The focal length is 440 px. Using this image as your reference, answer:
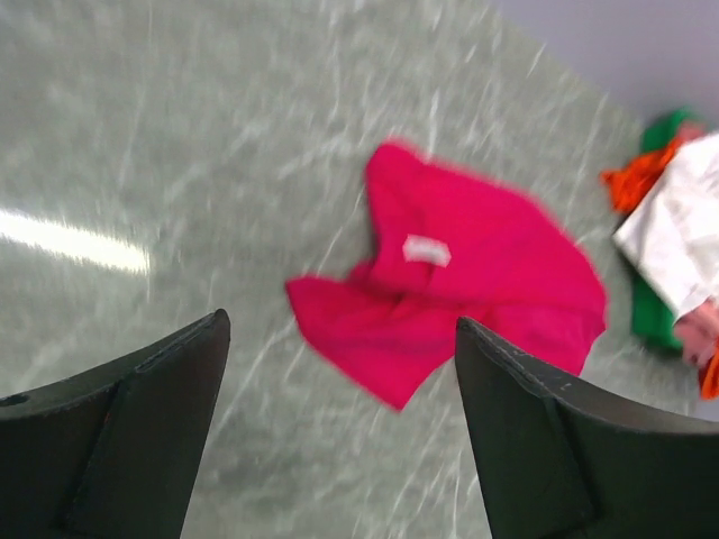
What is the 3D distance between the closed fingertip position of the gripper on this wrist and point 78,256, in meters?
0.26

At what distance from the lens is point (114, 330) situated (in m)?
0.33

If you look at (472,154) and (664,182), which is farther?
(664,182)

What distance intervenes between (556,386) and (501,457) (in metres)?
0.03

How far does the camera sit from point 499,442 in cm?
10.2

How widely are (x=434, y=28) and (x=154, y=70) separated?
0.33 meters

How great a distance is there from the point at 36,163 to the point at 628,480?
1.254 feet

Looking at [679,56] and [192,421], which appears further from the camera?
[679,56]

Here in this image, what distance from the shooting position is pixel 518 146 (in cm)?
57.1

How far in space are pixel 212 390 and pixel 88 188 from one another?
0.871ft

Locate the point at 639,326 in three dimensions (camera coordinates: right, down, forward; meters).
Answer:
(0.421, 0.081, 0.651)

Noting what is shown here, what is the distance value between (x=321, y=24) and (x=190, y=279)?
0.941 ft

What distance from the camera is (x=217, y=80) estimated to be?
0.38m

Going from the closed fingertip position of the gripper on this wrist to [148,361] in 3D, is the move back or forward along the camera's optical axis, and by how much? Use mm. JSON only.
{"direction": "back", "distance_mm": 50}

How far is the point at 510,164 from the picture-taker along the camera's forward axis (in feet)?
1.84

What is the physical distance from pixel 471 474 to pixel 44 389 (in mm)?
483

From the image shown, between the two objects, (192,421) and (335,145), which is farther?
(335,145)

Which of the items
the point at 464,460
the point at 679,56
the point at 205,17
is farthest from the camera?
the point at 679,56

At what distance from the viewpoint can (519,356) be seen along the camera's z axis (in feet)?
0.35

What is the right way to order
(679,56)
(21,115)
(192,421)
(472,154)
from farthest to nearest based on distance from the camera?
(679,56)
(472,154)
(21,115)
(192,421)

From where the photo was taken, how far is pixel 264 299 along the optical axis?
0.39 m

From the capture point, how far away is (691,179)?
603mm

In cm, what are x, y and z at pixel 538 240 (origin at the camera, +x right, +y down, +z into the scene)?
(22.0, -3.8, 53.4)

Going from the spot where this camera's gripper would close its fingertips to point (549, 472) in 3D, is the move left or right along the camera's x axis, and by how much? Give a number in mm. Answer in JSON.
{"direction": "right", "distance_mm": 39}

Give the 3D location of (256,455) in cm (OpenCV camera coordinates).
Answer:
(-8.5, 15.4, 36.9)

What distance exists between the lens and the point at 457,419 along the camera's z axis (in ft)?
1.57

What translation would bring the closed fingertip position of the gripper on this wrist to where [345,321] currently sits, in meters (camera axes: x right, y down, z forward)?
(-0.006, 0.028, 0.255)
